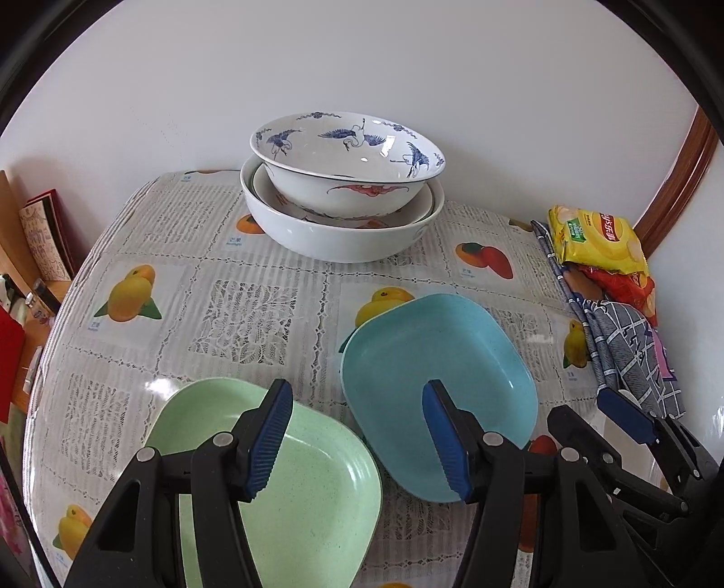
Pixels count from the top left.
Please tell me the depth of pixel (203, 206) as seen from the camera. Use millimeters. 279 millimetres
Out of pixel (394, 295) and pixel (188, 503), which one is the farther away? pixel (394, 295)
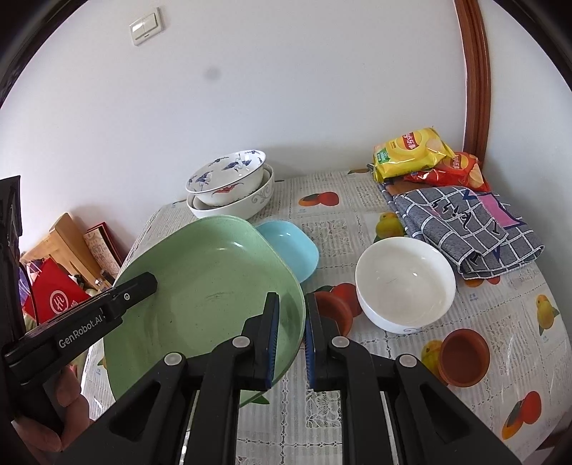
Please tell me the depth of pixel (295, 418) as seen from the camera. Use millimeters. 184 millimetres
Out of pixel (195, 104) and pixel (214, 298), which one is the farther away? pixel (195, 104)
